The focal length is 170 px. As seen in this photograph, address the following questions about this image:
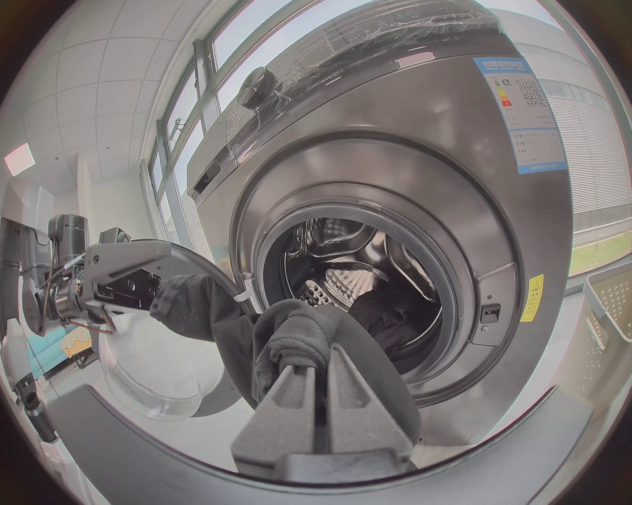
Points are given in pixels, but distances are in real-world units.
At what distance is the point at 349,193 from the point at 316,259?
1.418ft

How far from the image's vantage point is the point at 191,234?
1.976 m

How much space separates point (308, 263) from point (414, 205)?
1.502ft

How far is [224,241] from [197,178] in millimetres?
143

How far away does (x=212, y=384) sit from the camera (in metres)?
0.294

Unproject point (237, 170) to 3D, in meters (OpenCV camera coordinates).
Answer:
(-0.121, -0.124, 0.230)

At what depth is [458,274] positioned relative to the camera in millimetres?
139

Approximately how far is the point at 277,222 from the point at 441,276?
0.209 m

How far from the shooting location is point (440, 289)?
14.9cm

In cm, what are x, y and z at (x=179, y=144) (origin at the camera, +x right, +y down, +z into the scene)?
(-167.9, -132.8, 151.6)

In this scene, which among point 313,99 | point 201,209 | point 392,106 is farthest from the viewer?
point 201,209

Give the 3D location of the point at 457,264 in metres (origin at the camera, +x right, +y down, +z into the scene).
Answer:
(0.137, 0.012, 0.137)

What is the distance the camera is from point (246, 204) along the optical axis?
261 millimetres

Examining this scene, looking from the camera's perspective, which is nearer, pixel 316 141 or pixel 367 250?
pixel 316 141

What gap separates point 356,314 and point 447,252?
0.892ft

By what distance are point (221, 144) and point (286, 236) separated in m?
0.186

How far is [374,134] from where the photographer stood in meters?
0.133

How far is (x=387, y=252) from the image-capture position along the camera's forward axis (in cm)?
43.9

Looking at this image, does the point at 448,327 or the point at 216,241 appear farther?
the point at 216,241

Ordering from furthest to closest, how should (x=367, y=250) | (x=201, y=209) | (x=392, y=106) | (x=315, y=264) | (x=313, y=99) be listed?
(x=315, y=264)
(x=367, y=250)
(x=201, y=209)
(x=313, y=99)
(x=392, y=106)

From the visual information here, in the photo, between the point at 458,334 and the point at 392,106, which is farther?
the point at 458,334

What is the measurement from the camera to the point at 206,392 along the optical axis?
10.89 inches

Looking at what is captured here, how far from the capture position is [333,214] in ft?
0.603
